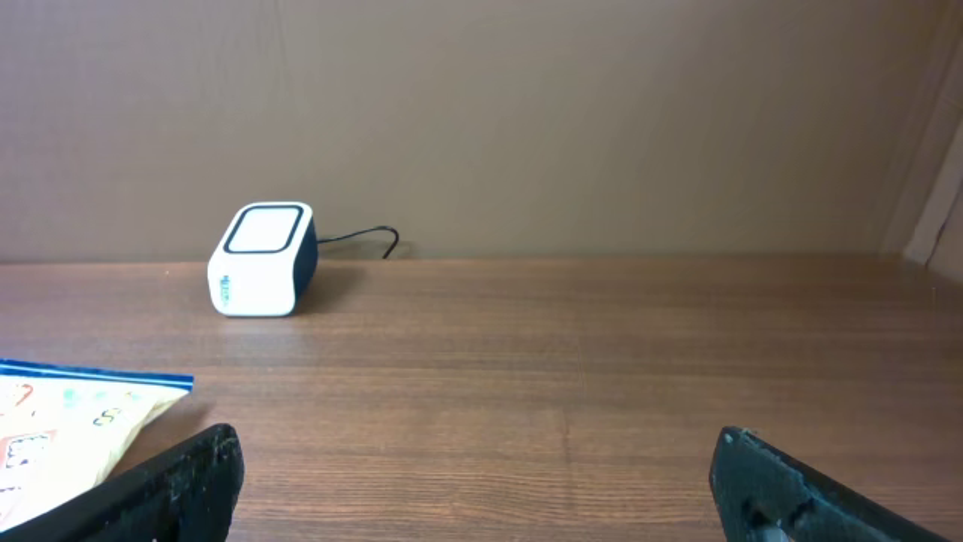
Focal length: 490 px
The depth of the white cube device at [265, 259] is forty-nine centimetres.
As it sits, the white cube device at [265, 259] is eight centimetres tall.
